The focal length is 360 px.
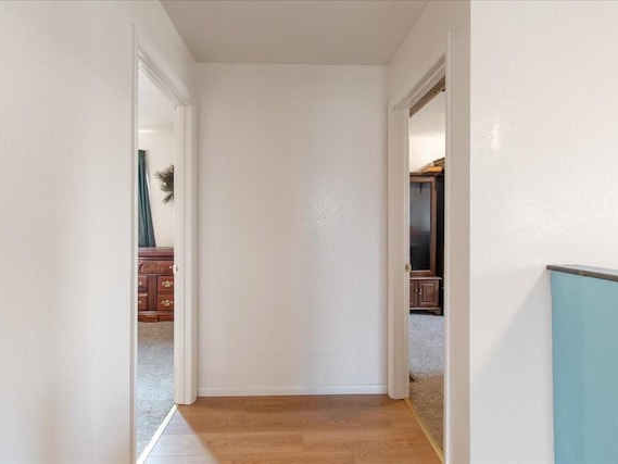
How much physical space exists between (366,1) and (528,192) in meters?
1.28

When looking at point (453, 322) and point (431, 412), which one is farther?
point (431, 412)

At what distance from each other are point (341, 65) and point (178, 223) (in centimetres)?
164

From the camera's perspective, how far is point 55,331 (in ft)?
3.52

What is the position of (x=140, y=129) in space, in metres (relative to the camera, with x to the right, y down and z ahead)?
(-2.30, -1.39, 4.83)

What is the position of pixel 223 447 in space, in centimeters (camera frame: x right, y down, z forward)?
(-48, 121, 200)

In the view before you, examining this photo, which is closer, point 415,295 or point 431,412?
point 431,412

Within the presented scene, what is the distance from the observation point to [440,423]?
2.28 metres

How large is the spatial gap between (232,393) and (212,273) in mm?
893

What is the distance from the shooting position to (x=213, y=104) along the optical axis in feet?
8.51

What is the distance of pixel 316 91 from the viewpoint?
2.64 m

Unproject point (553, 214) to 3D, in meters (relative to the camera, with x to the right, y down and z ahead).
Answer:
(1.07, -0.08, 1.60)

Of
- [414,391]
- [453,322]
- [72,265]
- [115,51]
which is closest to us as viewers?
[72,265]

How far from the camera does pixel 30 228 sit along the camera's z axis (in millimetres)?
967

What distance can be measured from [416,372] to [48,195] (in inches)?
116

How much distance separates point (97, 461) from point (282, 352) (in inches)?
57.0

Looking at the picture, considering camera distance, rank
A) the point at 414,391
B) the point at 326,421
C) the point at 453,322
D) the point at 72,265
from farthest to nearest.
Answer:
the point at 414,391 → the point at 326,421 → the point at 453,322 → the point at 72,265

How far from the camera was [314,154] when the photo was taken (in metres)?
2.63

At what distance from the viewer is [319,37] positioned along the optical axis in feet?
7.42

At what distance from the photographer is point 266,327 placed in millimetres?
2621

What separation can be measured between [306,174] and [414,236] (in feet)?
8.87

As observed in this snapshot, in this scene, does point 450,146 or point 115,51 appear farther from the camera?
point 450,146

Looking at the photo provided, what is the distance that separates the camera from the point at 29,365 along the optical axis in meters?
0.96
